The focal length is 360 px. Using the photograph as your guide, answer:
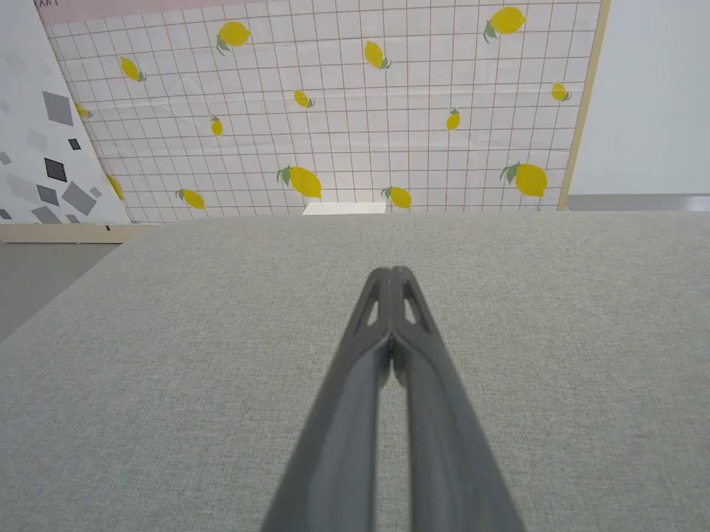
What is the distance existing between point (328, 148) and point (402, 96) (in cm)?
22.8

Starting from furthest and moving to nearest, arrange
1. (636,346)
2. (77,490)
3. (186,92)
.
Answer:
(186,92) > (636,346) > (77,490)

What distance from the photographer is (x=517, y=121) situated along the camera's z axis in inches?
32.85

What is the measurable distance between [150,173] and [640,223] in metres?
1.15

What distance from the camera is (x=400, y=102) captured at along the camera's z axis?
84.9cm

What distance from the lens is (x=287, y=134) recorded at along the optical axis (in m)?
0.93

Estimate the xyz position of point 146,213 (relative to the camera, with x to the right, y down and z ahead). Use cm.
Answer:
(-64.6, -16.3, 114.7)

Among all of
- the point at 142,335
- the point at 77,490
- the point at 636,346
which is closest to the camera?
the point at 77,490

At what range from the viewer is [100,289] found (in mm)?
404

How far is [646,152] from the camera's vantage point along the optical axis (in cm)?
99.8

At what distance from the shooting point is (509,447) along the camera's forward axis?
0.679ft

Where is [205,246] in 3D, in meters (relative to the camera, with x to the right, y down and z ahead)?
(-0.181, -0.024, 0.450)

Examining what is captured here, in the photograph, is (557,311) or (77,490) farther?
(557,311)

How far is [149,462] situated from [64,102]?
1116 millimetres

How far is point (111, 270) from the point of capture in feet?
1.43

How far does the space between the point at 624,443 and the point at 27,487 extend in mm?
360

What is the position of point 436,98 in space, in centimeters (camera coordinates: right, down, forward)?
(19.1, -39.5, 83.2)

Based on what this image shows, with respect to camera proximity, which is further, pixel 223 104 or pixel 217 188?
pixel 217 188

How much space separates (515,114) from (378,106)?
1.070ft

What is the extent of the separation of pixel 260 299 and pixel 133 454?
14.9 centimetres

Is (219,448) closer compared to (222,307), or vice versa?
(219,448)

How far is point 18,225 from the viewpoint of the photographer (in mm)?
1265

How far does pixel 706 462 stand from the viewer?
0.18m
